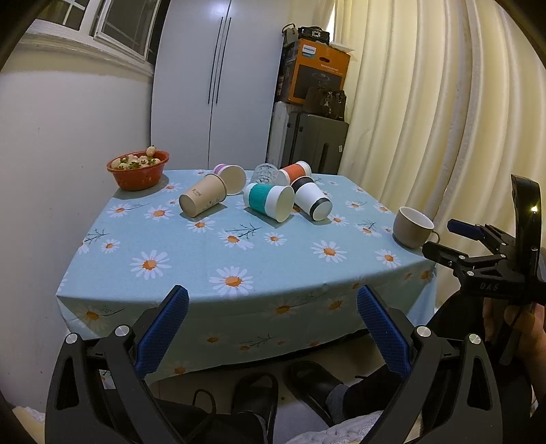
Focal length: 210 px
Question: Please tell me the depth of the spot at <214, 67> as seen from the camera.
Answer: Depth: 121.8 centimetres.

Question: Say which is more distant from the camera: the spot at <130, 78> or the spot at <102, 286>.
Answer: The farther one is the spot at <130, 78>.

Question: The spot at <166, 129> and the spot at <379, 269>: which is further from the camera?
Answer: The more distant is the spot at <166, 129>.

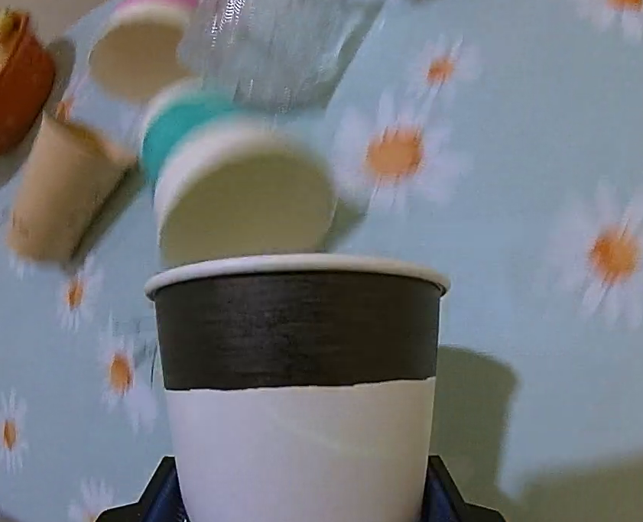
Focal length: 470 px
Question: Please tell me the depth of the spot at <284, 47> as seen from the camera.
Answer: Depth: 20.8 centimetres.

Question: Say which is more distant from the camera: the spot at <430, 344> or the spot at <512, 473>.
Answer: The farther one is the spot at <512, 473>.

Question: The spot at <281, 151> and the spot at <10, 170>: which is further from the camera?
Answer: The more distant is the spot at <10, 170>.

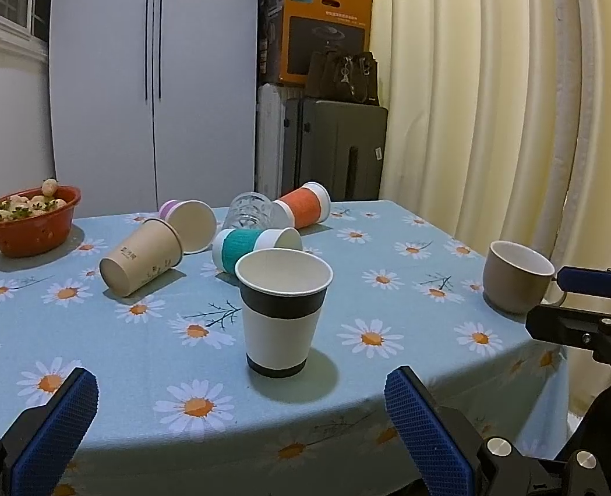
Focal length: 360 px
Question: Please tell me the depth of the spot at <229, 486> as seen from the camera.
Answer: Depth: 25.7 centimetres.

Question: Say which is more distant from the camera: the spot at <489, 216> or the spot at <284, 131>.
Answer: The farther one is the spot at <284, 131>.

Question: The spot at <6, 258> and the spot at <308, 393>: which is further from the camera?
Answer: The more distant is the spot at <6, 258>.

